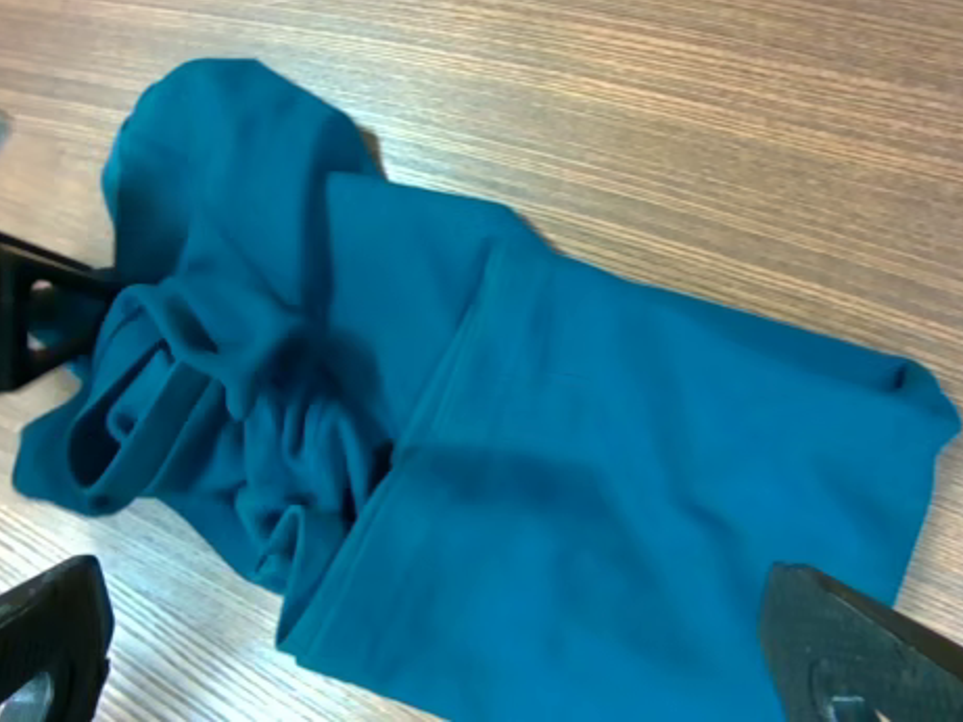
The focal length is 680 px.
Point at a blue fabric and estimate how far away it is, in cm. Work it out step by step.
Location: (504, 449)
Opposite edges: (360, 683), (557, 254)
Size in pixels = √((557 - 360)² + (683 - 254)²) = 472 px
Actual size ≈ 19.9 cm
Depth = focal length × actual size / size in pixels = 680 × 19.9 / 472 = 28.7 cm
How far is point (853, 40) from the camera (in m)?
0.29
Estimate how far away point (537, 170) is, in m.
0.33
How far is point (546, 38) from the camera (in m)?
0.34
